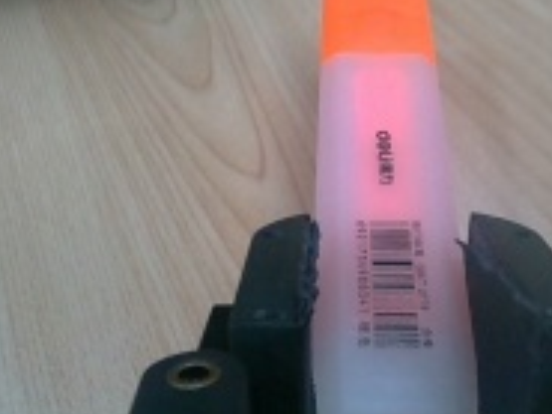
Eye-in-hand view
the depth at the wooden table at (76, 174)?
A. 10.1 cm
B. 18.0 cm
B
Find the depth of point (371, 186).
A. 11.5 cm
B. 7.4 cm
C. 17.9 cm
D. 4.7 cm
A
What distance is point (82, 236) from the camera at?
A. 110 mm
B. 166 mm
B
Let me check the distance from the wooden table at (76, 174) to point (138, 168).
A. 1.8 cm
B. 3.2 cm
A
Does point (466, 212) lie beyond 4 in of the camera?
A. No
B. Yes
B
